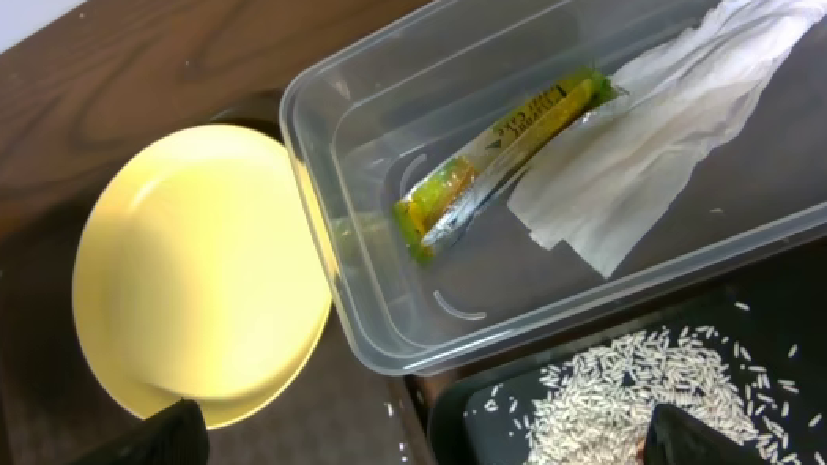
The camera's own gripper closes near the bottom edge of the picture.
Query: Would a 11 cm advance of the TCP along its approach vector fall short of the round yellow plate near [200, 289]? Answer yes or no.
Result: Yes
Query: how much left or right till im lined up with the round yellow plate
Result: Probably 14.1 cm left.
